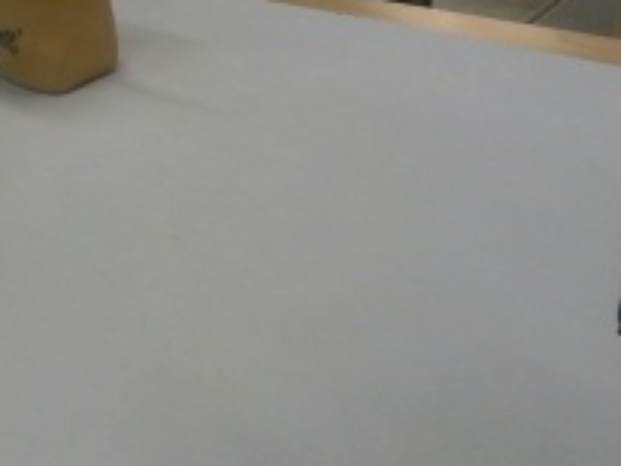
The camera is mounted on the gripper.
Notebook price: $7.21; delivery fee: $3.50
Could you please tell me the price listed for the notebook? The notebook is priced at $7.21.
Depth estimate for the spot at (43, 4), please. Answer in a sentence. The estimated depth of the spot at (43, 4) from the camera is 34.5 centimeters.
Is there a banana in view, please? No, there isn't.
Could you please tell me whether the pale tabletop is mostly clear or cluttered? The pale tabletop is mostly clear.
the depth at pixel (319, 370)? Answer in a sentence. The camera's distance to pixel (319, 370) comes out to 20.8 centimeters.
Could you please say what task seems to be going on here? No clear task is visible.
